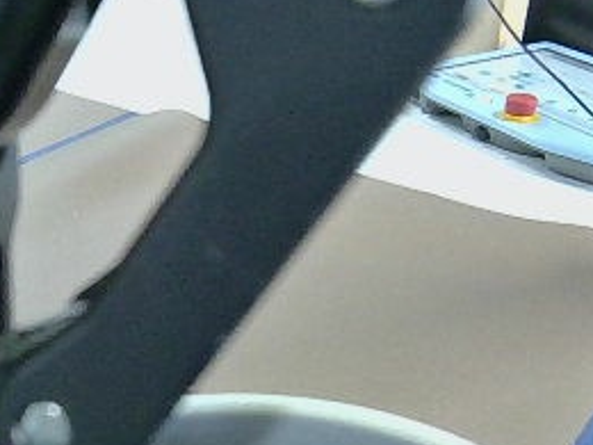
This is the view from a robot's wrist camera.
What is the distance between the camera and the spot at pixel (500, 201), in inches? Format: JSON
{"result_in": 36.3}
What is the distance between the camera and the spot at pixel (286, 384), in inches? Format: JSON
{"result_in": 18.9}
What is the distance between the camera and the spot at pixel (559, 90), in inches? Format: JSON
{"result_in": 43.7}
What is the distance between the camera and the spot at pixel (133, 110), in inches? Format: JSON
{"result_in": 31.3}
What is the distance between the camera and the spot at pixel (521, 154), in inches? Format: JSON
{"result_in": 39.9}
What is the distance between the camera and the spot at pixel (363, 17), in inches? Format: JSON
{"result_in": 3.2}
